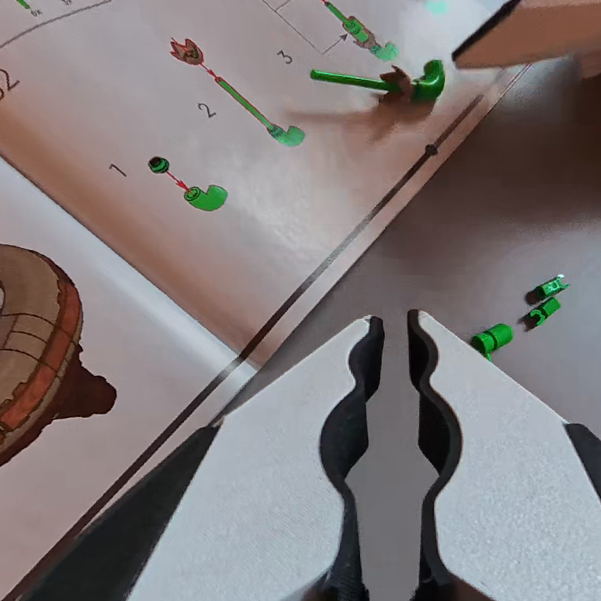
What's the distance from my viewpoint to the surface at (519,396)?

I'd estimate 9.5 centimeters.

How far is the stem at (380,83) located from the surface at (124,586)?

Somewhere around 19.8 centimeters.

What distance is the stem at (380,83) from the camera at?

22.2 centimeters from the camera.

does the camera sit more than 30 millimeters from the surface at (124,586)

yes

